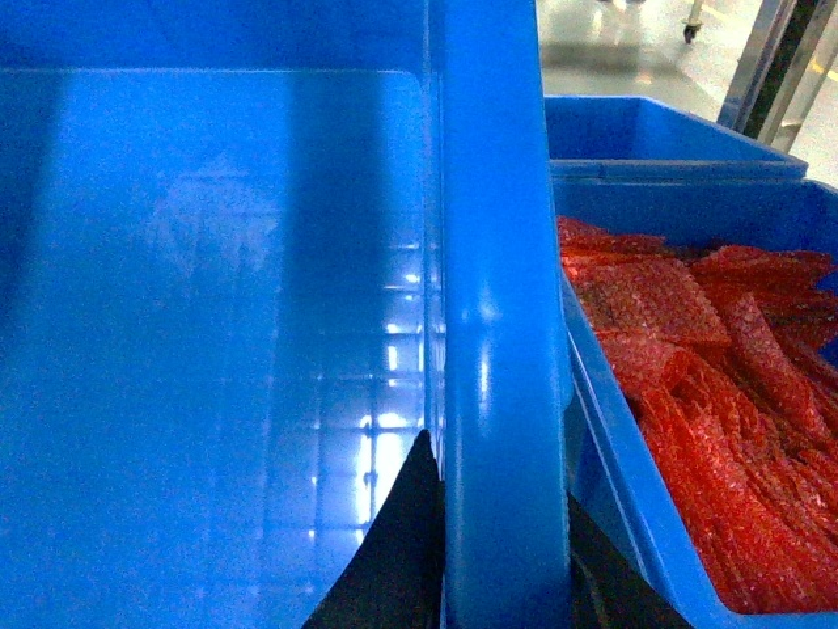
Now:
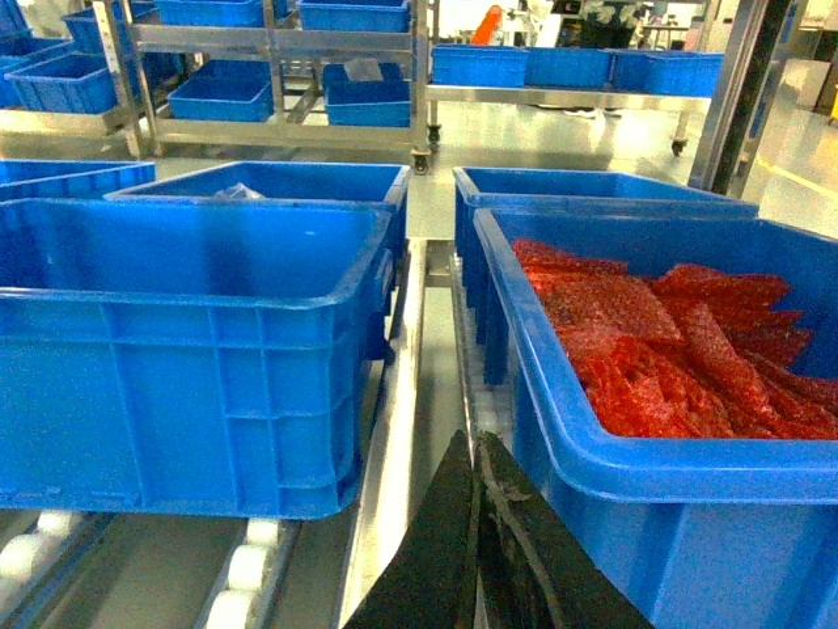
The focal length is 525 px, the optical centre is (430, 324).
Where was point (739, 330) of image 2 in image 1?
[781, 315]
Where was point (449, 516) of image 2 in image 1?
on the gripper
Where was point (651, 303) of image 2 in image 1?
[694, 293]
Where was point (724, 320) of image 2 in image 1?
[767, 304]
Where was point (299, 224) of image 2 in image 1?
hidden
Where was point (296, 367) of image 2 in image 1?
hidden
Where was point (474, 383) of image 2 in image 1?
hidden
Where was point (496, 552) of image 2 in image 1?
on the gripper
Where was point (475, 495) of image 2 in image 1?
on the gripper
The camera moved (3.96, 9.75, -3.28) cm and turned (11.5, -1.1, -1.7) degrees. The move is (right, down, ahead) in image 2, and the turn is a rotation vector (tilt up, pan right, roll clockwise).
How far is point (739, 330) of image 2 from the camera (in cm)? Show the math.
Match in image 1: (781, 315)
Lens distortion: small
With the camera's turn undone = (781, 315) rotated by (-11.5, 1.1, 1.7) degrees = (801, 433)
Parallax in y = 433 - 330 = 103 px
Pixels from centre = 433 - 324 = 109 px
Depth = (focal length · move down - pixels from centre · move ahead) / parallax = (525 · 9.75 - 109 · (-3.28)) / 103 = (5118.75 - (-357.52)) / 103 = 5476.27 / 103 = 53.2 cm
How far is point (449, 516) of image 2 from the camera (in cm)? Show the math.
Match in image 1: it moves with the camera, so can't triangulate
Estimated depth ≈ 7.4 cm
